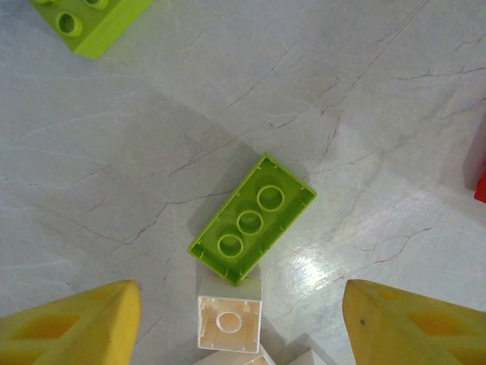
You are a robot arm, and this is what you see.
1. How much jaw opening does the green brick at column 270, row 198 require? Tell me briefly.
The green brick at column 270, row 198 measures 3.1 cm across.
